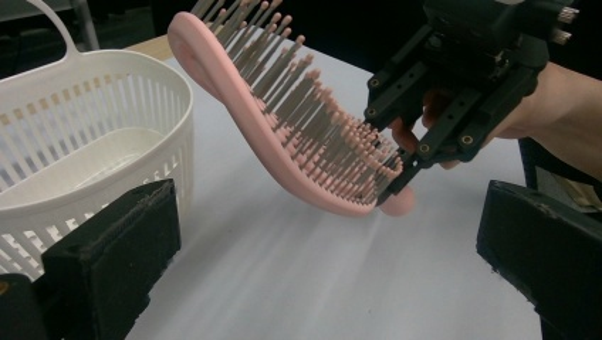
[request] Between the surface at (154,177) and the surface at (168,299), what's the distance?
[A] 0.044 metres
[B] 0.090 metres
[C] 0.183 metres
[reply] B
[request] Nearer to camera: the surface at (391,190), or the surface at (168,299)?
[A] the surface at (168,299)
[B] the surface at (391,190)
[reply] B
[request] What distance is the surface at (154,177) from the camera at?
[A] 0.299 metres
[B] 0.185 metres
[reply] B
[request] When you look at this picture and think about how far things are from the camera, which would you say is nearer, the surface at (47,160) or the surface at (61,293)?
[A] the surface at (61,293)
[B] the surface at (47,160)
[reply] A
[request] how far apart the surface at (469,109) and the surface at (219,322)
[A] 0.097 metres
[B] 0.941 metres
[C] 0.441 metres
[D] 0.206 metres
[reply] D
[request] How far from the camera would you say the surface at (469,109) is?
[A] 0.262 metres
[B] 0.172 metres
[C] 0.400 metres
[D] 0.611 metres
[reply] B
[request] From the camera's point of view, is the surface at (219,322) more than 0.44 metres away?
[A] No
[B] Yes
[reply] A
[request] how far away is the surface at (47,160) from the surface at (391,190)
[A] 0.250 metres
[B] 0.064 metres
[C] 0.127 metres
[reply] A
